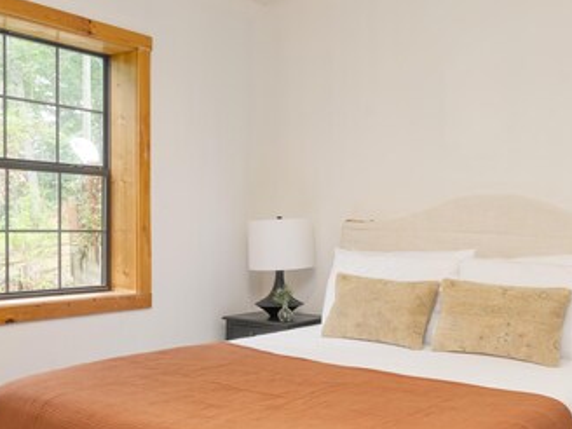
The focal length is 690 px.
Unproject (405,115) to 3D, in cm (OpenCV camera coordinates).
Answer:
(70, -57, 399)

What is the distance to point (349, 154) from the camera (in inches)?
168

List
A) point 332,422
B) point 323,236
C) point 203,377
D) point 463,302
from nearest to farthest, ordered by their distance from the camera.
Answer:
point 332,422
point 203,377
point 463,302
point 323,236

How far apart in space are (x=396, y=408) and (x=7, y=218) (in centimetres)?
239

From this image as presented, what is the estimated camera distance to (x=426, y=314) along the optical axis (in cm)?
310

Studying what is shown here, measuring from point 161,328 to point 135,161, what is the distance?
0.99 metres

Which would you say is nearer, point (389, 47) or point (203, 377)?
point (203, 377)

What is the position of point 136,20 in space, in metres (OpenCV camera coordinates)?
(-0.85, -1.11, 4.00)

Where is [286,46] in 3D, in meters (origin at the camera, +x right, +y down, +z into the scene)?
(0.01, -1.12, 4.62)

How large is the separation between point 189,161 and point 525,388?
262 cm

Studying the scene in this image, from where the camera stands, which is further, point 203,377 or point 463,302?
point 463,302

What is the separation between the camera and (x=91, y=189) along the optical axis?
4.00 metres

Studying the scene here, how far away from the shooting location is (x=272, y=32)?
471 centimetres

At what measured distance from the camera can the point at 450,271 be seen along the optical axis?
3.32 m

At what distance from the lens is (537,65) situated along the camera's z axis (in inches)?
137

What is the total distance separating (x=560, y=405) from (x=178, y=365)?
1.39 metres

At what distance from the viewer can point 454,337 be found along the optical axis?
2889 millimetres

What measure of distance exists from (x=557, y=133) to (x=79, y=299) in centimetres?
261

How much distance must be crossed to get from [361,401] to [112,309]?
2094mm

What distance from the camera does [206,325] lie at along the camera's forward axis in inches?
173

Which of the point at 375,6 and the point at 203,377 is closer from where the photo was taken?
the point at 203,377

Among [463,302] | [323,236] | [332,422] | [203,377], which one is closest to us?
[332,422]

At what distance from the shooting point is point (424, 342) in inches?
123
